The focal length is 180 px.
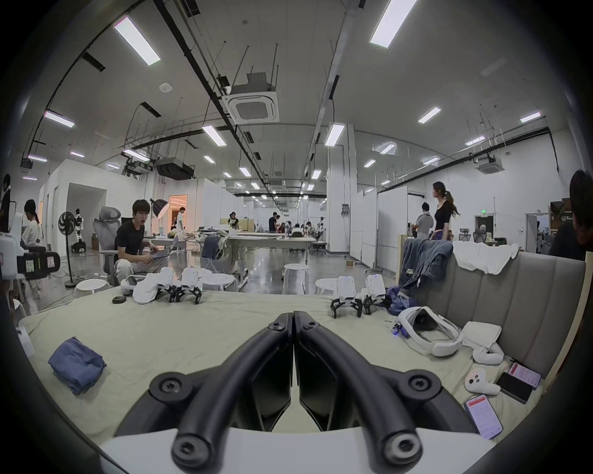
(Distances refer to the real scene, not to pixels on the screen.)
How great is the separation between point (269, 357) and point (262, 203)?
311.89 inches

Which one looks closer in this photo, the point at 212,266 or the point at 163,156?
the point at 212,266

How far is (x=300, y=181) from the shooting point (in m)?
7.872

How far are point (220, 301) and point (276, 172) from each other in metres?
7.970

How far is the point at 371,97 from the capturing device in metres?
4.004

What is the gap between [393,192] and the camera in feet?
10.657

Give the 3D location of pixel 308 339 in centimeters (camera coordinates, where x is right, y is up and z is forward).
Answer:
(0.6, -4.9, 7.5)

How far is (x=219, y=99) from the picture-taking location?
3012mm

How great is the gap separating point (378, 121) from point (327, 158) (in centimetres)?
252.3

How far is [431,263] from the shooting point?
0.666 m

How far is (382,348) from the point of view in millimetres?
492

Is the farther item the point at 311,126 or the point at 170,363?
the point at 311,126

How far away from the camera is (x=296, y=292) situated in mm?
2452

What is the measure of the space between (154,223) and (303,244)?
658.9 cm

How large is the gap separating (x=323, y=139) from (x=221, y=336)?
7.276 metres

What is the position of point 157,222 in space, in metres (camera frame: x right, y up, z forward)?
(-5.624, 0.593, 5.593)

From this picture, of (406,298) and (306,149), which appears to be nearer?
(406,298)

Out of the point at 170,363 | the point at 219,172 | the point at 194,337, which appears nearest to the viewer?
the point at 170,363

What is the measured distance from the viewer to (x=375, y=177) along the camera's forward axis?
7.129 meters

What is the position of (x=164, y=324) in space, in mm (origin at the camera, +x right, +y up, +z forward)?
(-565, -370, 546)

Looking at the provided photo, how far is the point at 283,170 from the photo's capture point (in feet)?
26.136

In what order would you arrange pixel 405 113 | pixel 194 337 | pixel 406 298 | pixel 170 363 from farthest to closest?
pixel 405 113 > pixel 406 298 > pixel 194 337 > pixel 170 363

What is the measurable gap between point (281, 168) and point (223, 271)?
6638 millimetres
